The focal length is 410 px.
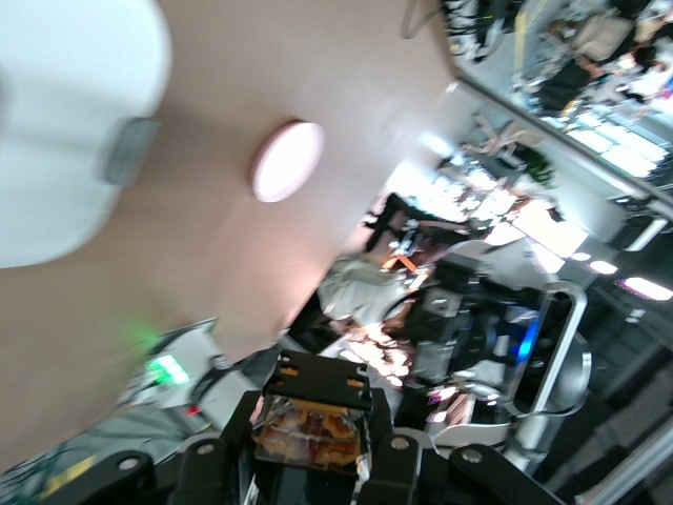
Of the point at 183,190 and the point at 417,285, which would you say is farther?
the point at 183,190

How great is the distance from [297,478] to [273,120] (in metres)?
0.691

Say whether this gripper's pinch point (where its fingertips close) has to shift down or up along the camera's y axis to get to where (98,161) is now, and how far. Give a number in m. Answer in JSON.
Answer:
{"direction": "up", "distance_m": 0.138}

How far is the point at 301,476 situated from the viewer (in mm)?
116

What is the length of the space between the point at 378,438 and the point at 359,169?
1127 millimetres

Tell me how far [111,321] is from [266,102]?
0.471m

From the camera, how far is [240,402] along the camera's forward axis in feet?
0.484

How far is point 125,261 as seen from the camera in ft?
2.140

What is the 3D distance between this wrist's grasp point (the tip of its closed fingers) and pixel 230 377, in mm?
822

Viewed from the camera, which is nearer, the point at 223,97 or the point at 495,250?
the point at 495,250

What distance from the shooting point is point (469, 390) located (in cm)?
35.2

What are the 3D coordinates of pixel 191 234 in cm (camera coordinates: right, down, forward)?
(-27.2, -4.2, 74.9)

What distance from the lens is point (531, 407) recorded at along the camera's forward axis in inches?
13.46

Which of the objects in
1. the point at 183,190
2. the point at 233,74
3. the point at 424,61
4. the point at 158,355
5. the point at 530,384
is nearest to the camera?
the point at 530,384

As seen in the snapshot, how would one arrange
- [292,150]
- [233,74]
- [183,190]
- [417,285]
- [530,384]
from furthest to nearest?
[292,150] > [183,190] > [233,74] > [530,384] > [417,285]

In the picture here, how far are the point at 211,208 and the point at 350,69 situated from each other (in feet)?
1.295

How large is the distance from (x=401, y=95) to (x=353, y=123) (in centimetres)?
21.4

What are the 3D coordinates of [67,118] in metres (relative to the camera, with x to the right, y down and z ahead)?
(-0.189, -0.096, 0.281)

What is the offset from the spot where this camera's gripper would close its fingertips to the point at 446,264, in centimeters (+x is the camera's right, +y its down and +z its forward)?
(9.4, -5.6, 15.5)

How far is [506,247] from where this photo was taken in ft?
1.157

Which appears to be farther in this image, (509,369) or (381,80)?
(381,80)

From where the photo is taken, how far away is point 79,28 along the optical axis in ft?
0.832

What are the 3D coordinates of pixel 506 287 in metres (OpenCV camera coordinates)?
(0.136, 0.025, 0.332)

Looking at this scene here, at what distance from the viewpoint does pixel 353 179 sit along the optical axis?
1.224 meters

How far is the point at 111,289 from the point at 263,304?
0.637m

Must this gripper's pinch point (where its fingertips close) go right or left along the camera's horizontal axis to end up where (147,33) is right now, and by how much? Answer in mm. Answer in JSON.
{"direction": "left", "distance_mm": 129}

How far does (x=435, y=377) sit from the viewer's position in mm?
302
